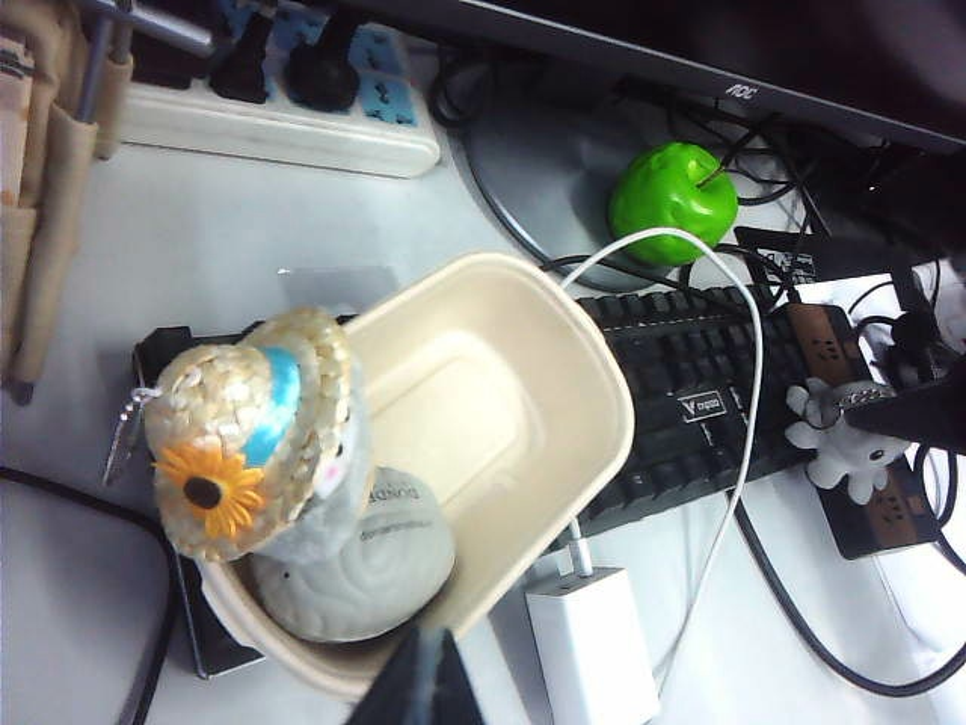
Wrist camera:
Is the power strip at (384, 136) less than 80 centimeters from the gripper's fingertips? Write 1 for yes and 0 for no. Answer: 1
